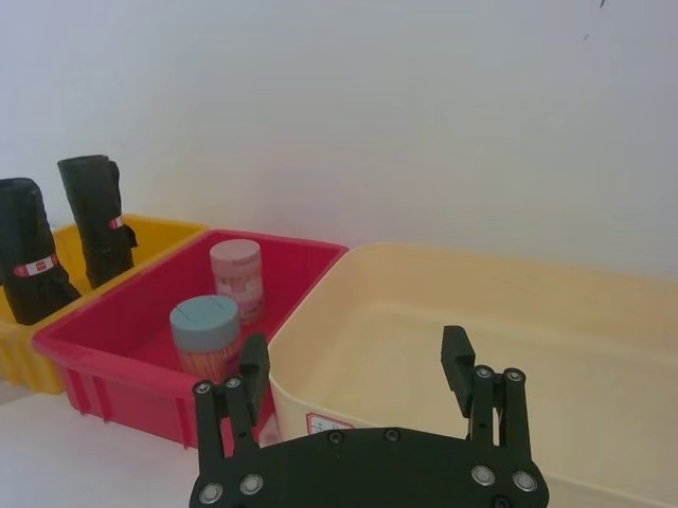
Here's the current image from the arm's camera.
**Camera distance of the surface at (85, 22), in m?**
Approximately 0.508 m.

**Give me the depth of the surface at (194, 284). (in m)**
Approximately 0.456 m.

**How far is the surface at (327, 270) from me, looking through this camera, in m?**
Approximately 0.390 m.

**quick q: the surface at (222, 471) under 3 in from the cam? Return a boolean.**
False

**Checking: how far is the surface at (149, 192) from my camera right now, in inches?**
Approximately 22.9 in.

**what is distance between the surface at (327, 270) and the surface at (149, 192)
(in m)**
Approximately 0.336 m.

